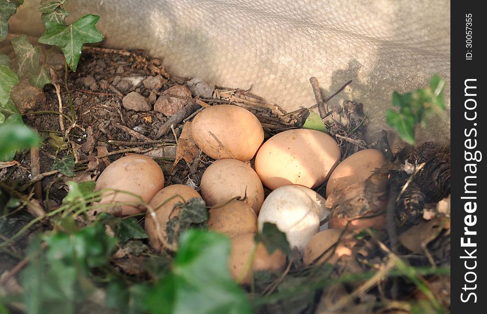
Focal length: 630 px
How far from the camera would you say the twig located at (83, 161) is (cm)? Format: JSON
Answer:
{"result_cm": 46.6}
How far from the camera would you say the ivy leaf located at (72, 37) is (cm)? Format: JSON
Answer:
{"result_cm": 46.3}
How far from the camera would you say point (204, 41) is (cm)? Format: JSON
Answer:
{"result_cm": 52.5}
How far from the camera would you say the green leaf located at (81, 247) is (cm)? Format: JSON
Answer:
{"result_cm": 32.7}
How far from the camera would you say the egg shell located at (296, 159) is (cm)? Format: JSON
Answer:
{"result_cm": 44.2}
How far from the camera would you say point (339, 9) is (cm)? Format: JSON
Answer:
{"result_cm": 43.6}
